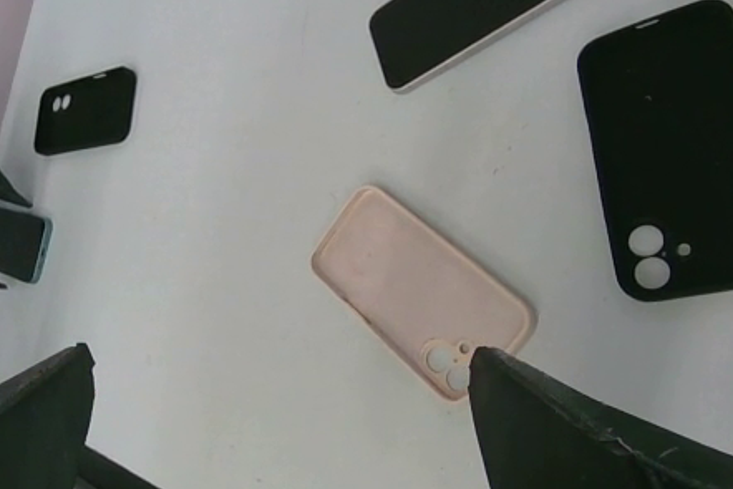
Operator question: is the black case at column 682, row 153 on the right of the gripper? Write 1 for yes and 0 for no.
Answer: 1
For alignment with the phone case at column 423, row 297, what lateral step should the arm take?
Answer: 8.8cm to the right, more or less.
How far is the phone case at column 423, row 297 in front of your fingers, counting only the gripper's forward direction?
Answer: That'd be 17.1cm.
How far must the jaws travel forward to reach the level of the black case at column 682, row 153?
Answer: 18.0cm more.
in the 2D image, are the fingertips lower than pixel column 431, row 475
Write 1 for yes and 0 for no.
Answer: 0.
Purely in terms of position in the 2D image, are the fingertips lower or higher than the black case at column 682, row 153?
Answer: In the 2D image, the fingertips appear lower than the black case at column 682, row 153.
